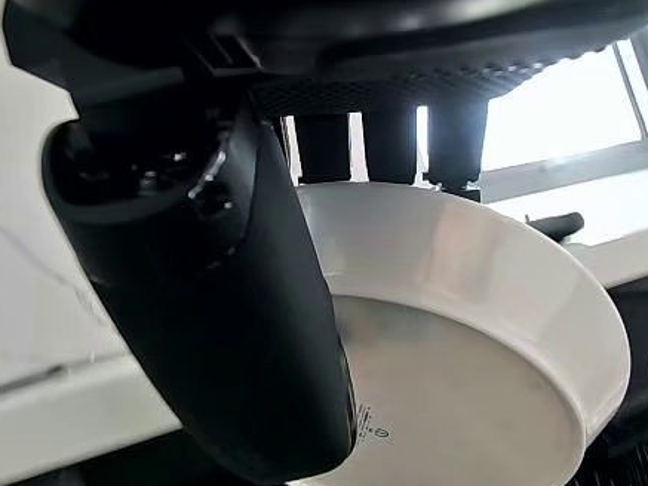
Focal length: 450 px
The depth at the surface at [42, 433] is 23.5 centimeters.
In camera coordinates, the surface at [236, 131] has a depth of 5.5 centimeters.
Going straight from the surface at [564, 402] to the surface at [141, 191] covers 11.2 centimeters.
Between the surface at [564, 402] and the surface at [141, 191], the object deeper in the scene is the surface at [564, 402].
From the lens, the surface at [162, 359] is about 6.8 centimeters away.
Seen from the camera, the surface at [295, 320] lies at a depth of 6.9 centimeters.
